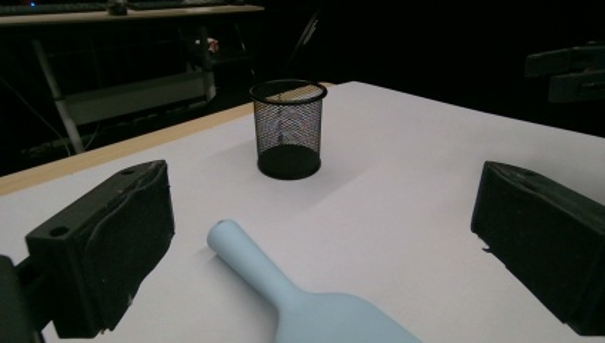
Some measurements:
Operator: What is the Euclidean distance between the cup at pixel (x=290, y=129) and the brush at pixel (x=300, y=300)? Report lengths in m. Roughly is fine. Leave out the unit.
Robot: 0.20
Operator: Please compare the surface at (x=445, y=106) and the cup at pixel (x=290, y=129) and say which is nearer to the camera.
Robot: cup at pixel (x=290, y=129)
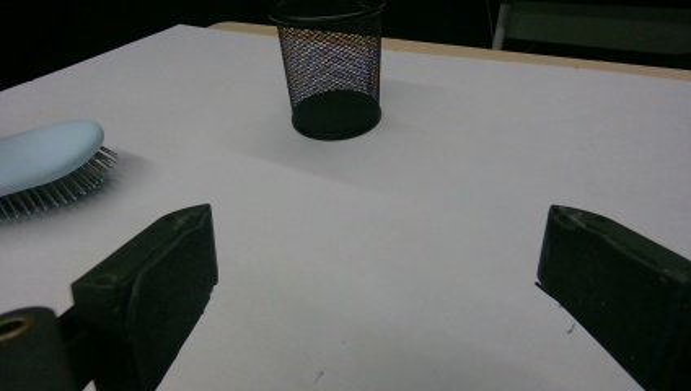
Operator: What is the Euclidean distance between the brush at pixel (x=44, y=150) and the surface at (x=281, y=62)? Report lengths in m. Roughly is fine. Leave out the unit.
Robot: 0.27
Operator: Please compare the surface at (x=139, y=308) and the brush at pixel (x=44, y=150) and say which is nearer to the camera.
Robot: surface at (x=139, y=308)
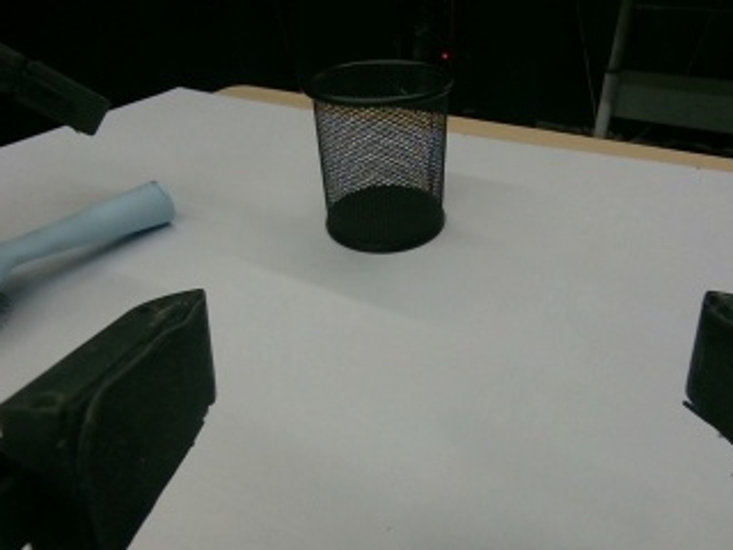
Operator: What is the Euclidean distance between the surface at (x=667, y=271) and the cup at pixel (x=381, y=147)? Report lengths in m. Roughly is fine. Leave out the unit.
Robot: 0.18
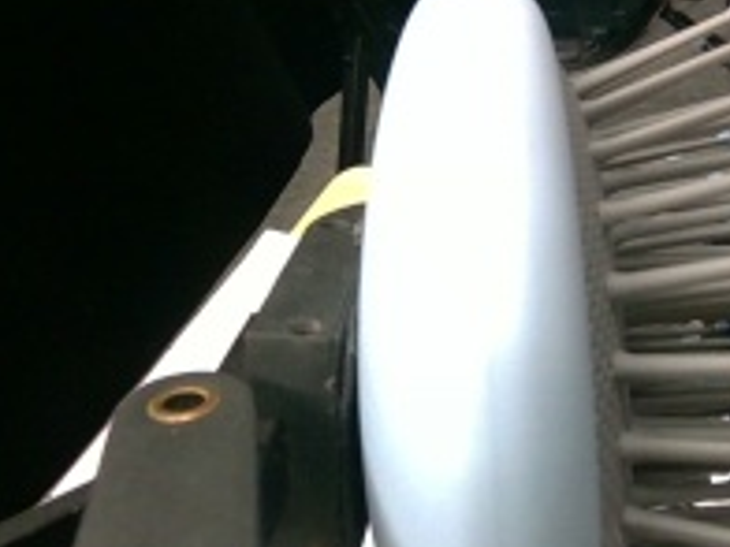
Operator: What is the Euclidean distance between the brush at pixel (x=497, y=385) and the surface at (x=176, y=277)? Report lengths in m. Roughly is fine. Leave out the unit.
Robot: 1.46
